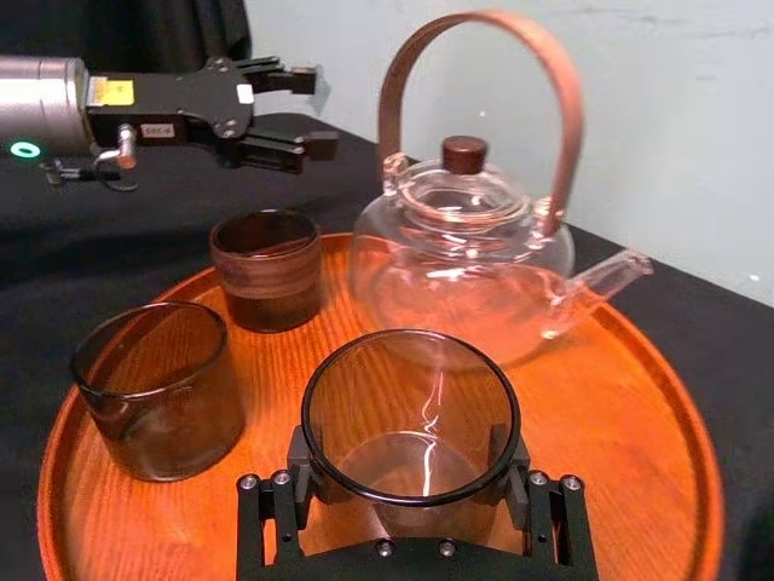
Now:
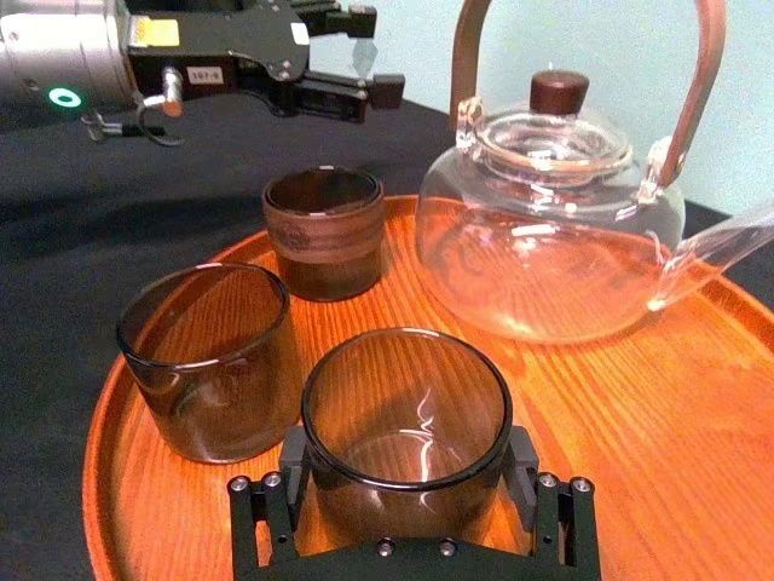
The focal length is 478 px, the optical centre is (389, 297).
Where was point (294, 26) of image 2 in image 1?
[240, 87]
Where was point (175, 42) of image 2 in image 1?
[130, 102]
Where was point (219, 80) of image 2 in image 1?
[170, 134]
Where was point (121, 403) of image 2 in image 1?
[74, 430]
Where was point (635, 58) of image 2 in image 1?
[550, 113]
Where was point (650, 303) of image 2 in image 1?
[544, 333]
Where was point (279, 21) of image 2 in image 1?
[227, 81]
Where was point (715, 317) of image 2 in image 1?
[606, 343]
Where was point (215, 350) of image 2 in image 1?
[163, 380]
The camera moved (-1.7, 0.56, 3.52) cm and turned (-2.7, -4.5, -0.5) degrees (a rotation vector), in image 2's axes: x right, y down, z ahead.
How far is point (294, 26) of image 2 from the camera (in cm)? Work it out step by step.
In image 1: (240, 87)
Lens distortion: small
Corrected for the turn = (240, 87) rotated by (2.7, 4.5, 0.5) degrees = (279, 63)
Disparity in y = 63 - 26 = 37 px
Pixels from centre = 63 - 297 = -234 px
Depth = (focal length × move down - pixels from centre × move ahead) / disparity = (478 × 0.56 - (-234) × 3.52) / 37 = (267.68 - (-823.68)) / 37 = 1091.36 / 37 = 29.5 cm
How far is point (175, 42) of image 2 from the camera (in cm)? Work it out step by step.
In image 1: (130, 102)
Lens distortion: small
Corrected for the turn = (130, 102) rotated by (2.7, 4.5, 0.5) degrees = (174, 81)
Disparity in y = 81 - 42 = 39 px
Pixels from centre = 81 - 297 = -216 px
Depth = (focal length × move down - pixels from centre × move ahead) / disparity = (478 × 0.56 - (-216) × 3.52) / 39 = (267.68 - (-760.32)) / 39 = 1028 / 39 = 26.4 cm
